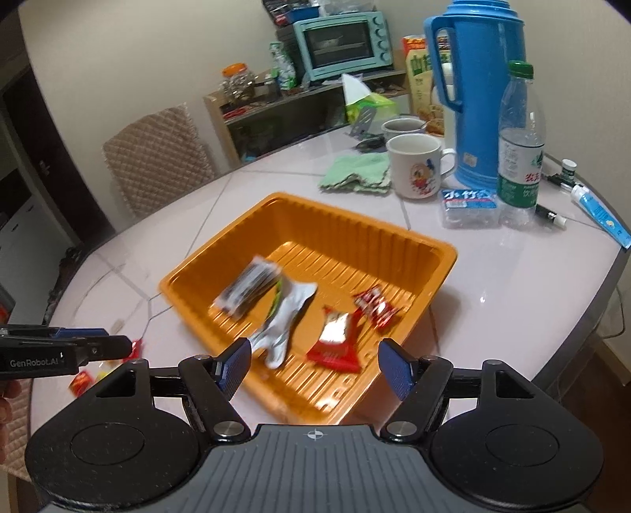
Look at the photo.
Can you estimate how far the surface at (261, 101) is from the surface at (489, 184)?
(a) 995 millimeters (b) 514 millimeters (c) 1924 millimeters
a
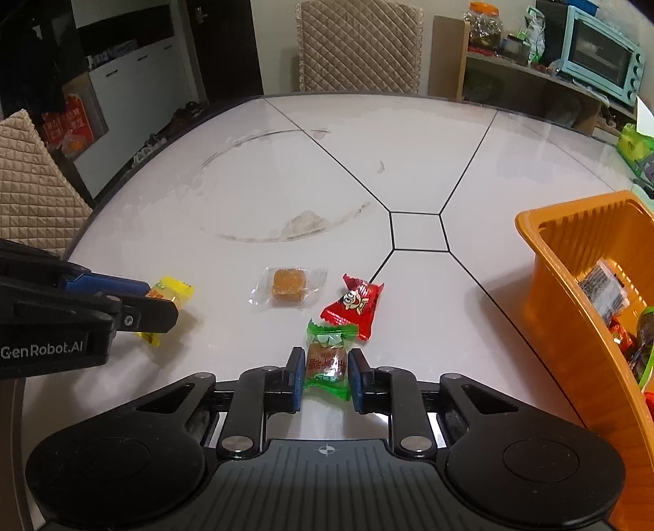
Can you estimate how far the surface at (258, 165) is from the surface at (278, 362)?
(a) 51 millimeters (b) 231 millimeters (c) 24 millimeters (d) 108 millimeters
b
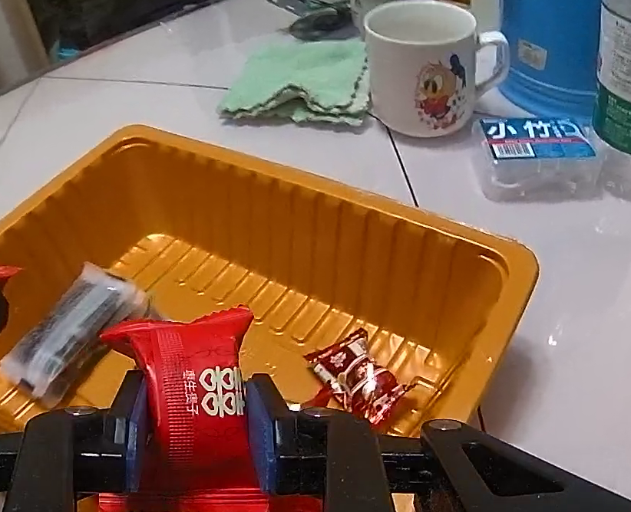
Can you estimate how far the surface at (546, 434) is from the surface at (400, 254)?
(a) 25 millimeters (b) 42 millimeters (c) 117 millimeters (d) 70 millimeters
c
